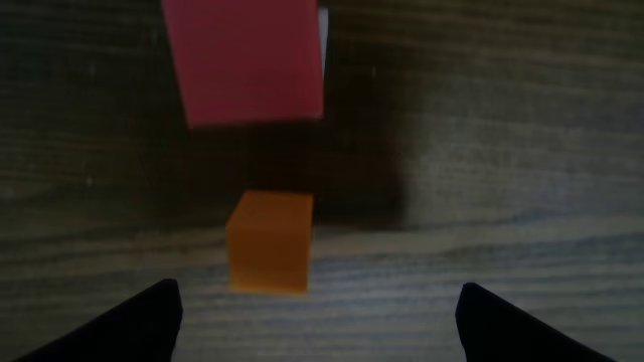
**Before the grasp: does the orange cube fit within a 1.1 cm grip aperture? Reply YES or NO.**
NO

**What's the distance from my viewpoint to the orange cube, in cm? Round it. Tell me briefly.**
About 10 cm from the camera.

